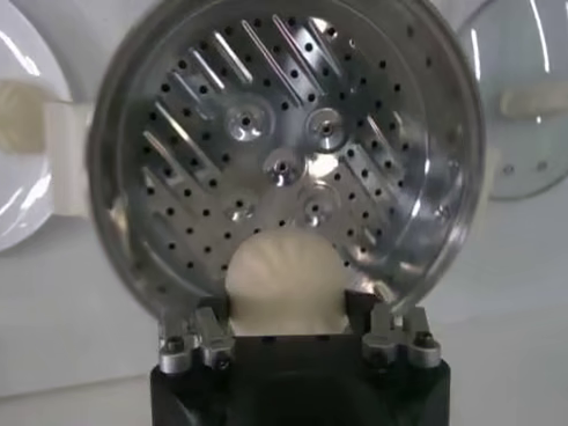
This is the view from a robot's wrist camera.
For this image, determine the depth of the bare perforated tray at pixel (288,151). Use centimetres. 34.1 cm
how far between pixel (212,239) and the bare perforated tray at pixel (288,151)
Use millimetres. 107 mm
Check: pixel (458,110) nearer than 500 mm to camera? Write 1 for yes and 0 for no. 1
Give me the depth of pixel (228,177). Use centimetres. 34.0 cm
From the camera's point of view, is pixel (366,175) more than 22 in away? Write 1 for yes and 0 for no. 0
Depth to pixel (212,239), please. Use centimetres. 35.4 cm
